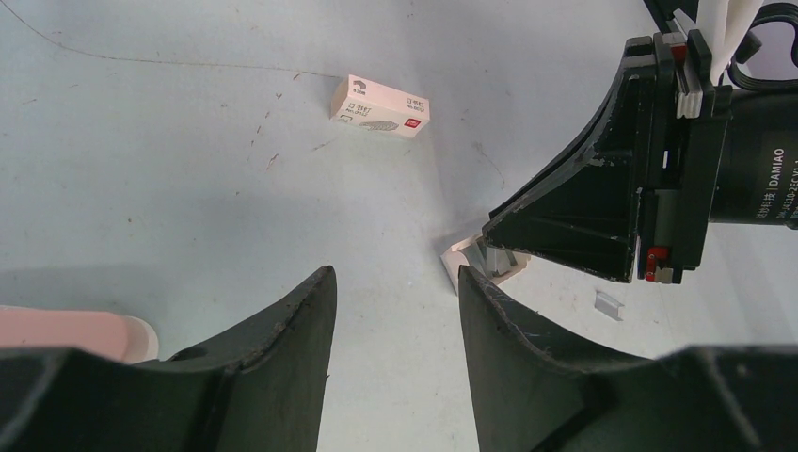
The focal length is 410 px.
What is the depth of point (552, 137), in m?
0.348
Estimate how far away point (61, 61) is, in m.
0.190
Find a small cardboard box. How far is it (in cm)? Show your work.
Pixel: (375, 107)
Endpoints: (334, 95), (429, 121)
Size in pixels = √((429 - 334)² + (121 - 95)²) = 98 px
True size ≈ 5.8 cm
Depth = focal length × true size / size in pixels = 410 × 5.8 / 98 = 24.3 cm
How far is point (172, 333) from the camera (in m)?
0.179
